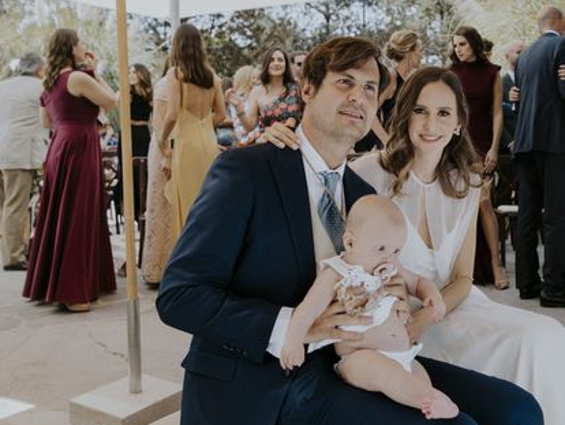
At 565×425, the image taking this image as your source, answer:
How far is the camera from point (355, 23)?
18.7 metres

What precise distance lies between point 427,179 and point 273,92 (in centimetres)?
400

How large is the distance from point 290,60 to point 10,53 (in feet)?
36.1

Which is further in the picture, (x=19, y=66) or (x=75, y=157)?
(x=19, y=66)

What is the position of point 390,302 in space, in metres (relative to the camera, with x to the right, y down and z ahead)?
(0.27, 0.22, 1.72)

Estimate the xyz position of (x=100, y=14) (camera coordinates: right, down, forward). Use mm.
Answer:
(-4084, -4459, 15835)

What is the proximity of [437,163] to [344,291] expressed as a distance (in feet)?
3.25

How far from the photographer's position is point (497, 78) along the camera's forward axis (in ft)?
17.6

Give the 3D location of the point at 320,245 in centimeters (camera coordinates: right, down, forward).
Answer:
(10, 9, 189)

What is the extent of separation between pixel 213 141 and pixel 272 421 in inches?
156

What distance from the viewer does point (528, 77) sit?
484cm

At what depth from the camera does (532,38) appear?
24.3 feet

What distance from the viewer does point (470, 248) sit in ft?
7.79

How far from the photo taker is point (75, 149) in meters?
5.02

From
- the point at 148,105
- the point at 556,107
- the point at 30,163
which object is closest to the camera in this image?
the point at 556,107

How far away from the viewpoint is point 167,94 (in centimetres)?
528

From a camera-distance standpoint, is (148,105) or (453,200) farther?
(148,105)

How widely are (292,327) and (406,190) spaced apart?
1.00 meters

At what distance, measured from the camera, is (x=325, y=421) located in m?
1.64

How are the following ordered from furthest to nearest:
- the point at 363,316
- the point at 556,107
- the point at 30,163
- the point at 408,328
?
the point at 30,163
the point at 556,107
the point at 408,328
the point at 363,316

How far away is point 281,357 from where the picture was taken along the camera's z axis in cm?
166

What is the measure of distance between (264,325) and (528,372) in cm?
88
